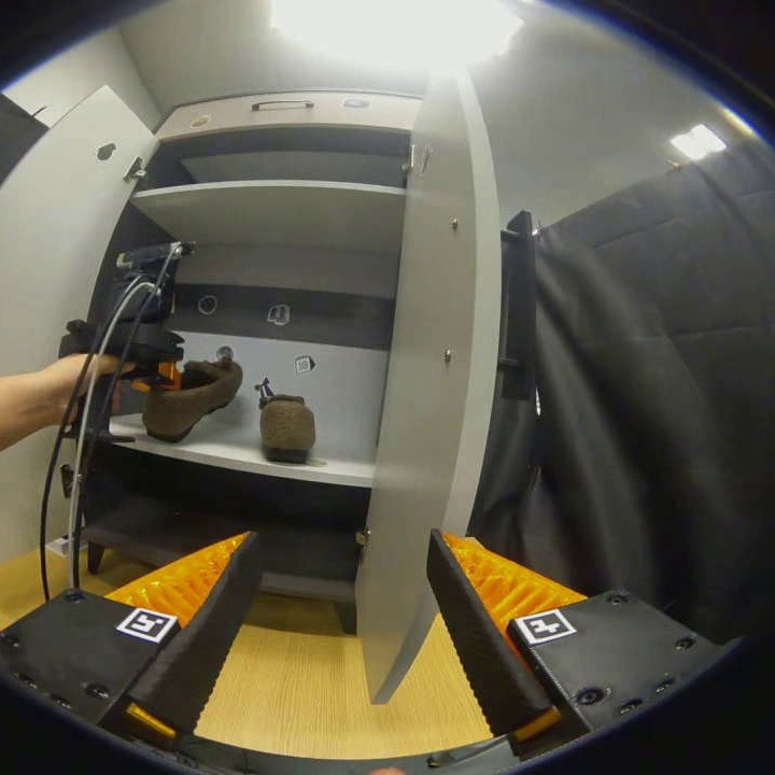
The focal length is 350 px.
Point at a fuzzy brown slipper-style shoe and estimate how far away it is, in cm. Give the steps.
Location: (285, 416)
Opposite edges: (261, 429), (314, 429)
Size in pixels = 314 - 261 = 53 px
True size ≈ 7.2 cm
Depth = focal length · true size / size in pixels = 350 · 7.2 / 53 = 47.5 cm
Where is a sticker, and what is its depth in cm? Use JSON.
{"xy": [544, 625], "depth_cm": 6.0}
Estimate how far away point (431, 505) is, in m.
0.199
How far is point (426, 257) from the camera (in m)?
0.287
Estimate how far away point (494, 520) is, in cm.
113.3
